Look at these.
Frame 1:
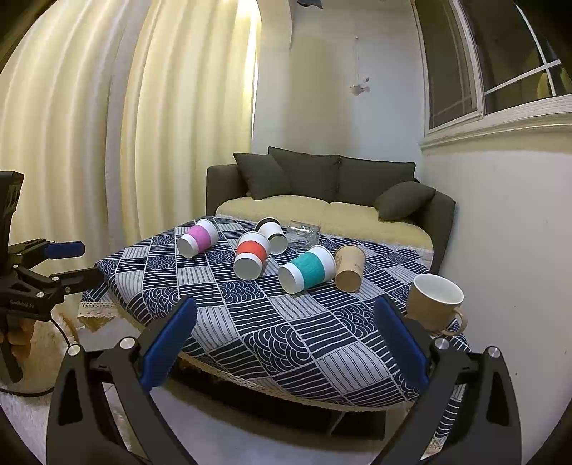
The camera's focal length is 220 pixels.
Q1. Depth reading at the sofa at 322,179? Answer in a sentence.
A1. The sofa at 322,179 has a depth from the camera of 144.3 cm.

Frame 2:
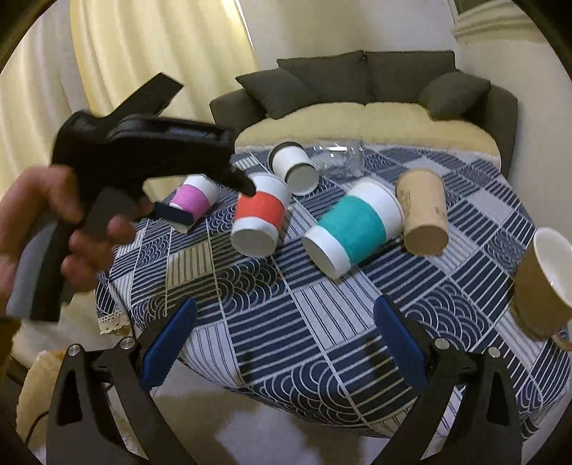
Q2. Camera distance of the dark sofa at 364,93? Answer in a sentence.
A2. The z-distance from the camera to the dark sofa at 364,93 is 96.6 cm.

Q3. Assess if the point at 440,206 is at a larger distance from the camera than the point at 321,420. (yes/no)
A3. yes

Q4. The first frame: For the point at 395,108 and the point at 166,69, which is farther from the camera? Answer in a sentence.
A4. In terms of distance to the camera, between the point at 395,108 and the point at 166,69 the larger belongs to the point at 395,108.

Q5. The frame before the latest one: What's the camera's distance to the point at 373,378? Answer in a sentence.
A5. From where the picture was taken, the point at 373,378 is about 22.7 cm away.

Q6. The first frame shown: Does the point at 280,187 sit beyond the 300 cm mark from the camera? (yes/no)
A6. no

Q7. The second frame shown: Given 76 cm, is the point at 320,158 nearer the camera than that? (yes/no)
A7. yes

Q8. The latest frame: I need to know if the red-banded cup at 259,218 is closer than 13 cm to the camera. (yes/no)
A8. no

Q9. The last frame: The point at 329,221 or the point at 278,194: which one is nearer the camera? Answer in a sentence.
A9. For the point at 329,221 versus the point at 278,194, closer to the camera is the point at 329,221.

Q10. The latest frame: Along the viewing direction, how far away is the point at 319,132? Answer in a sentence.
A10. The z-distance from the camera to the point at 319,132 is 76.0 cm.

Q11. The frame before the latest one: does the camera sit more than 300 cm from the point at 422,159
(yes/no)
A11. no

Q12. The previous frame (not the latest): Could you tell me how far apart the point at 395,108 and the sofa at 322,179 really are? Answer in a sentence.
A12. The Euclidean distance from the point at 395,108 to the sofa at 322,179 measures 82.4 cm.

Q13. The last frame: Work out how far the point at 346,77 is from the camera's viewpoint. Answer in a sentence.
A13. The image puts the point at 346,77 at a depth of 93.5 cm.

